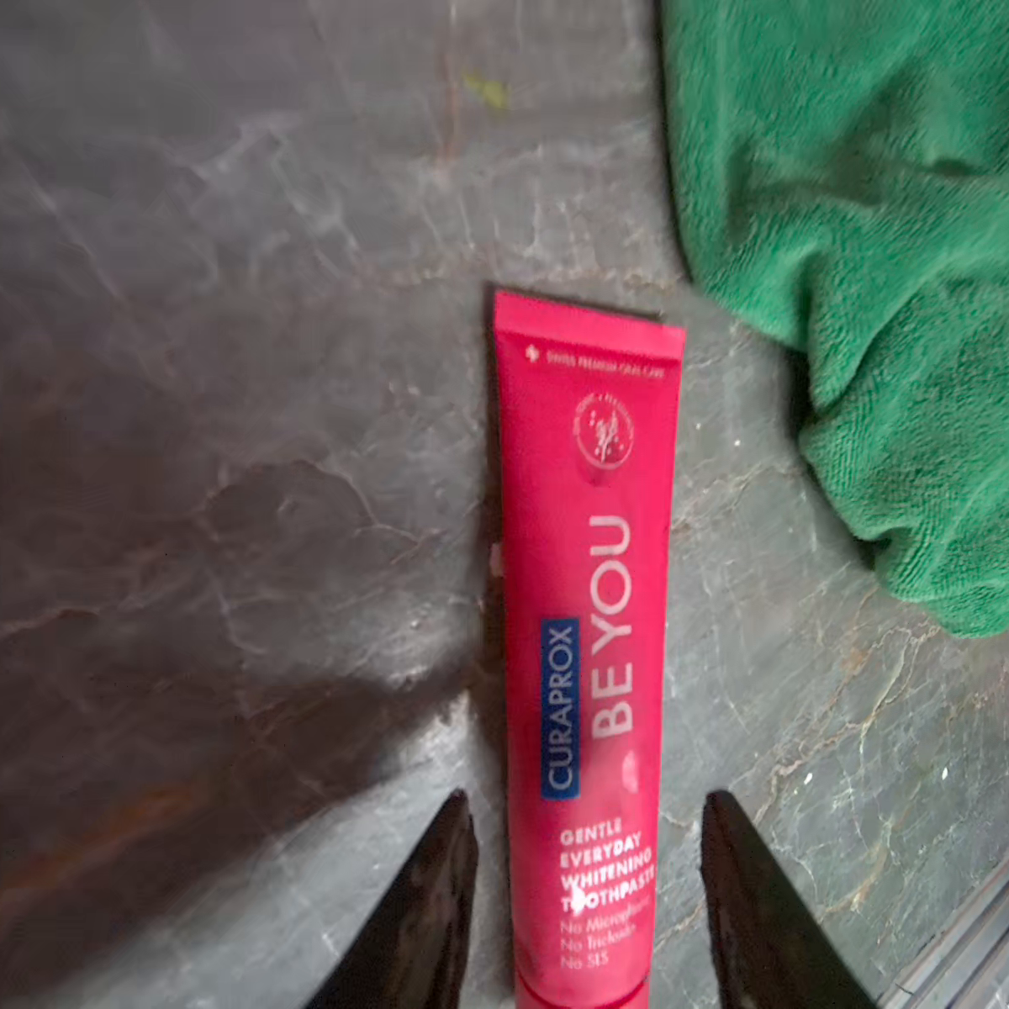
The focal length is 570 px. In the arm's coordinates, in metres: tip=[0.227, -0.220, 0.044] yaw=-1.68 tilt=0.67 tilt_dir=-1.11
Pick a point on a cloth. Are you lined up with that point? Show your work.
Cloth: at (922, 261)
Spot straight below the gripper: (542, 771)
Error right in the picture ≈ 0.087 m
Error up in the picture ≈ 0.095 m
Picture right, in the arm's axes = (cos(yaw), sin(yaw)) = (cos(-1.68), sin(-1.68)) = (-0.109, -0.994)
Picture up, in the arm's axes = (-sin(yaw), cos(yaw)) = (0.994, -0.109)
Move = error right * picture right + error up * picture up = 0.087 * (-0.109, -0.994) + 0.095 * (0.994, -0.109) = (0.085, -0.097) m
Target = tip + move = (0.227, -0.220) + (0.085, -0.097) = (0.312, -0.317) m
Distance to move = sqrt(0.085^2 + (-0.097)^2) = 0.129 m
Lined up (within 0.02 m)? 0.129 >= 0.02, so no
